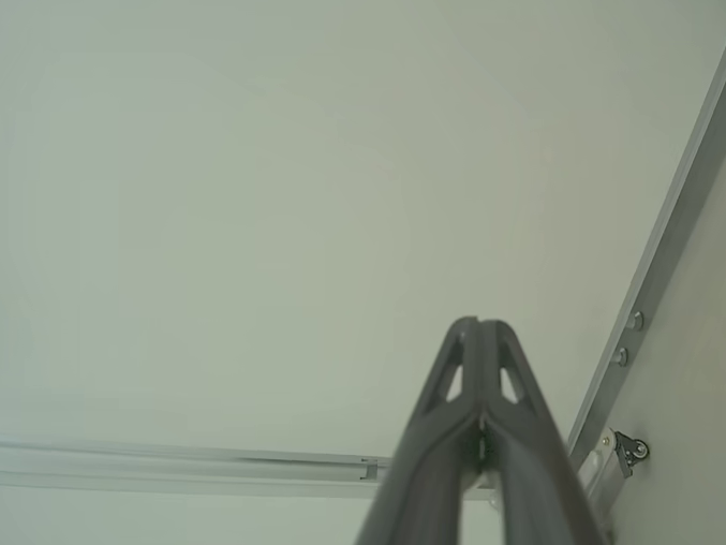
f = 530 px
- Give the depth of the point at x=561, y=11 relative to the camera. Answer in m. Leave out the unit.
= 0.63
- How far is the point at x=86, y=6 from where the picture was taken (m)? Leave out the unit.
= 0.69
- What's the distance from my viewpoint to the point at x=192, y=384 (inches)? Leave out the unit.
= 39
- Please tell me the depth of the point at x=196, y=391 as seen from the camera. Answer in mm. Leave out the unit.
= 1013
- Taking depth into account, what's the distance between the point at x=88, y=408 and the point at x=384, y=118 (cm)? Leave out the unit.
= 75
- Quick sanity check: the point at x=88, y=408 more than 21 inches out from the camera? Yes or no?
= yes
